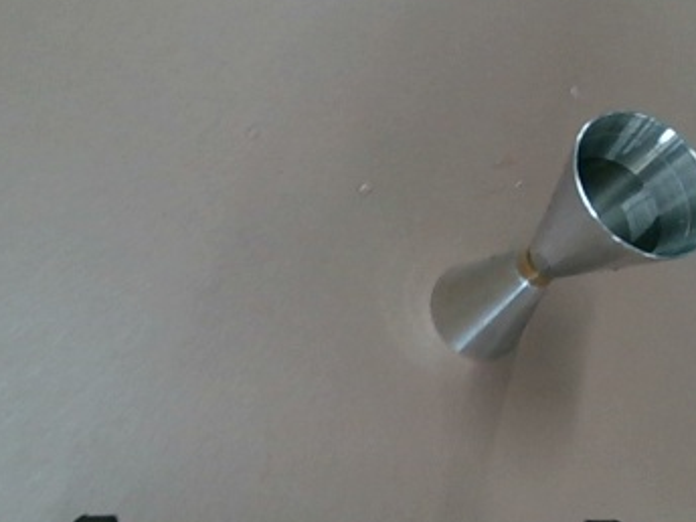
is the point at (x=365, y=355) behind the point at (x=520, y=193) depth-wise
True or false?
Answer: False.
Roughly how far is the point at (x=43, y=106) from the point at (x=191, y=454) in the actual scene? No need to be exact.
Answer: Around 14 cm.
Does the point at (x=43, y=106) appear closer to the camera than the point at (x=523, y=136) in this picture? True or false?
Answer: True.
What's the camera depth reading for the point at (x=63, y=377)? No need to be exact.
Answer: Around 26 cm.
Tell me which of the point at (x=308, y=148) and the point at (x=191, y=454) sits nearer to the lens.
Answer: The point at (x=191, y=454).
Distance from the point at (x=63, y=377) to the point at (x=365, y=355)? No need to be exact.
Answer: Around 10 cm.
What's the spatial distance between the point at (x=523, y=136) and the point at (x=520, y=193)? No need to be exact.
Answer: Around 3 cm.
